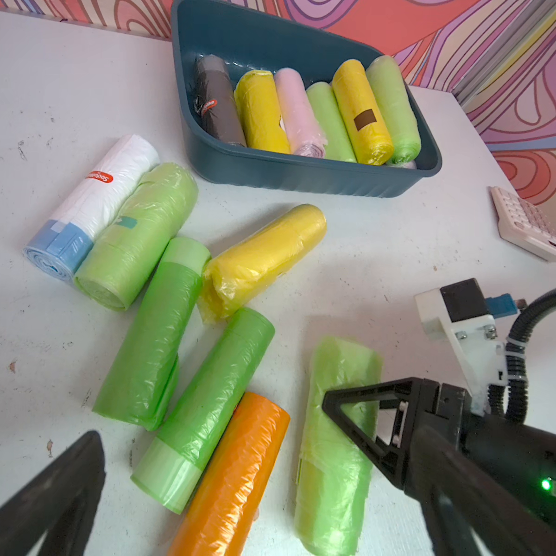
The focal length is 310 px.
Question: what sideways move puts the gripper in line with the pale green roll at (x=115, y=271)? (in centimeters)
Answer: 10.8 centimeters to the left

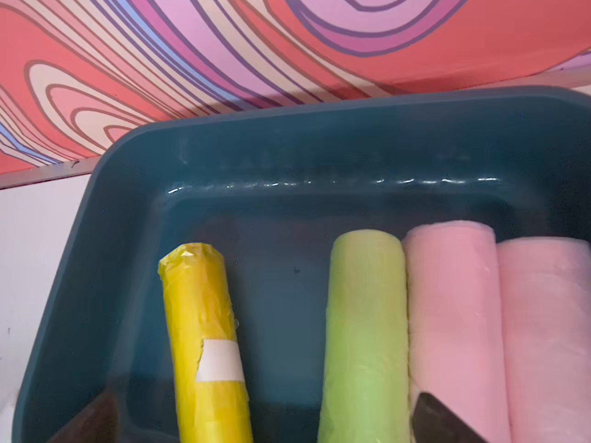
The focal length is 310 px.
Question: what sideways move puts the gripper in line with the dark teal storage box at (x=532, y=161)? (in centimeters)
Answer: 17.7 centimeters to the right

